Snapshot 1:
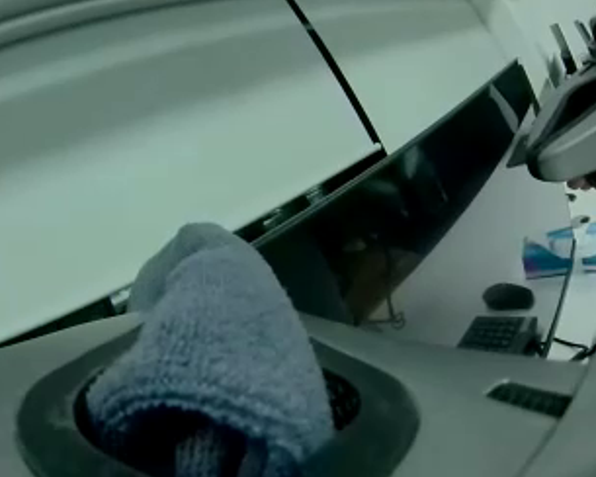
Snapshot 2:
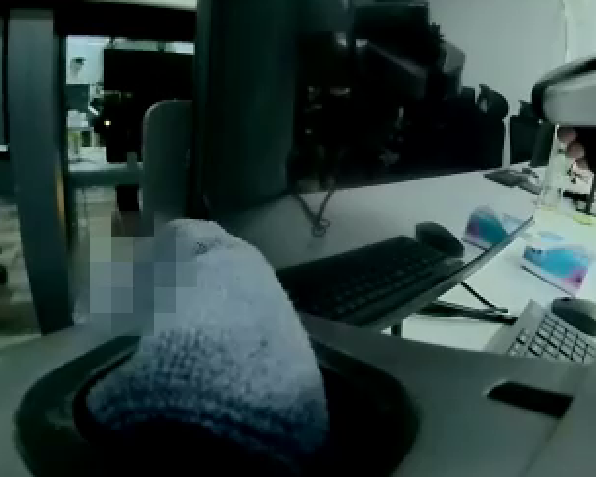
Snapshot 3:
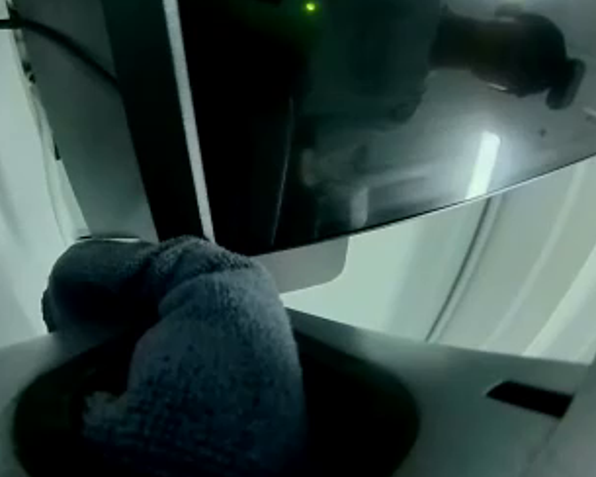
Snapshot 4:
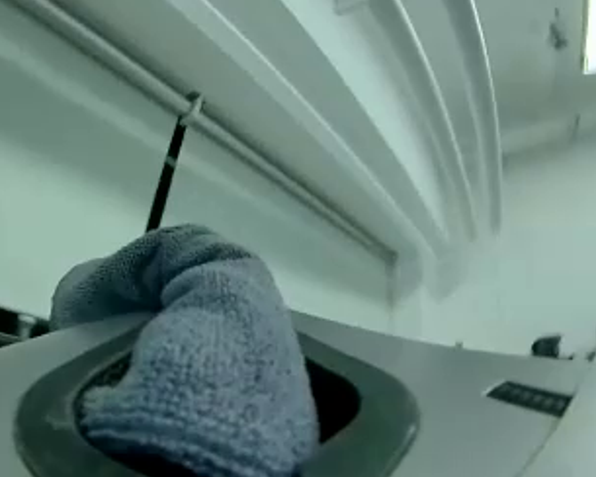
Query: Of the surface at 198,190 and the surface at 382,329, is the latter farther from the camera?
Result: Yes.
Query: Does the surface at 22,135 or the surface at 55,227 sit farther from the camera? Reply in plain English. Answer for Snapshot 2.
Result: Of the pair the surface at 22,135 and the surface at 55,227, the one farther out is the surface at 55,227.
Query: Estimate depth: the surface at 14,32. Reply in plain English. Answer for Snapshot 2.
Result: Looking through the camera, the surface at 14,32 is about 237 mm away.
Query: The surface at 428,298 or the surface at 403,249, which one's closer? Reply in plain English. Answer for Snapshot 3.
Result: Looking at the surface at 403,249 and the surface at 428,298, what sits nearer the lens is the surface at 403,249.
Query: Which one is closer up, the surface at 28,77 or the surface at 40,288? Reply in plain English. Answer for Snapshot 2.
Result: Of the surface at 28,77 and the surface at 40,288, the lower depth value goes to the surface at 28,77.
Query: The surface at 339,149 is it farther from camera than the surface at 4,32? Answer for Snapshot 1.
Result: Yes.
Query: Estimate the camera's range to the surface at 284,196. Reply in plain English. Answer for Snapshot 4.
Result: The distance between the lens and the surface at 284,196 is 1069 mm.
